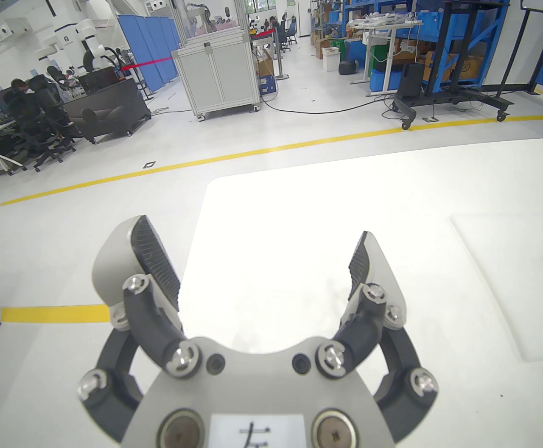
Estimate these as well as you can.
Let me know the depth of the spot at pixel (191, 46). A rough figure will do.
The distance between the camera and the spot at pixel (191, 46) comes out to 2.4 meters.
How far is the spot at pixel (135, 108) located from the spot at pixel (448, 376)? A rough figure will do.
The real-world distance between the spot at pixel (135, 108) and the spot at pixel (448, 376) is approximately 4.5 meters.
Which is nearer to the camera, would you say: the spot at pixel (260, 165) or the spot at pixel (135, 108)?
Checking the spot at pixel (260, 165) against the spot at pixel (135, 108), the one with less depth is the spot at pixel (260, 165).
